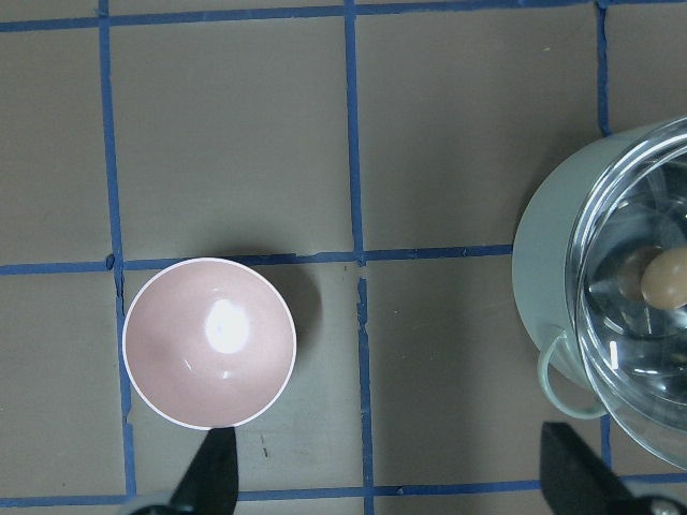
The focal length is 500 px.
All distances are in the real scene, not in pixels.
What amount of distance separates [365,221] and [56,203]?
304mm

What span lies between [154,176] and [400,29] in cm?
27.9

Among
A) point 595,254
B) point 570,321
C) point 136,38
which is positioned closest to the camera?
point 570,321

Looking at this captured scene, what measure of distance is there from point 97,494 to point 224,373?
7.22 inches

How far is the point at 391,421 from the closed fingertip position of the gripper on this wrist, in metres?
0.35

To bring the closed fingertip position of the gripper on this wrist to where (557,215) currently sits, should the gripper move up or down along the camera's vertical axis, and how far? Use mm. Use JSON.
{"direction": "up", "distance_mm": 91}

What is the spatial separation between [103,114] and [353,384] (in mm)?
361

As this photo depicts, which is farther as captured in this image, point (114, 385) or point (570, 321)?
point (114, 385)

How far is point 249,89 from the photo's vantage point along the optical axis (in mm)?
481

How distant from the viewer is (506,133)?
48.3 cm

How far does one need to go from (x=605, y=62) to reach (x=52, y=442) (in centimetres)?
66.4

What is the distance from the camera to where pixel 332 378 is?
0.49m

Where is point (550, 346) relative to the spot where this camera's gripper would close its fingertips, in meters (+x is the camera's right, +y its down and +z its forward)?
(0.145, 0.011, 0.226)

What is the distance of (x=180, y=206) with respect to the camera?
0.49 meters

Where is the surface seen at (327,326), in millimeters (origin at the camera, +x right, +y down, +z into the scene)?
(-20, 70, 492)

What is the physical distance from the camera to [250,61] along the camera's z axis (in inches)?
18.89

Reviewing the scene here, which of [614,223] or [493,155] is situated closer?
[614,223]

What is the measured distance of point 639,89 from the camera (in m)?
0.48

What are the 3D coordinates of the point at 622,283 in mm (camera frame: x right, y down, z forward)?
(237, 24, 429)

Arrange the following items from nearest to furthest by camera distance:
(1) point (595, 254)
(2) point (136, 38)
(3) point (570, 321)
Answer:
(3) point (570, 321)
(1) point (595, 254)
(2) point (136, 38)

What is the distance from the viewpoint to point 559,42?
0.48 m

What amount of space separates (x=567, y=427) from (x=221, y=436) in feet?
0.32

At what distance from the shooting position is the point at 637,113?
481mm

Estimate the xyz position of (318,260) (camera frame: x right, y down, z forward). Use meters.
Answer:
(-0.029, 0.004, 0.489)

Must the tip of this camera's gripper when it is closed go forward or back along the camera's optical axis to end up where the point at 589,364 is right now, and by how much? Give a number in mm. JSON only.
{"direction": "forward", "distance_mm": 200}

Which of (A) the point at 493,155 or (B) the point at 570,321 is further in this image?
(A) the point at 493,155

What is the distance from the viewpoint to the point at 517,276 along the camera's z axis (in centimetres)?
46.0
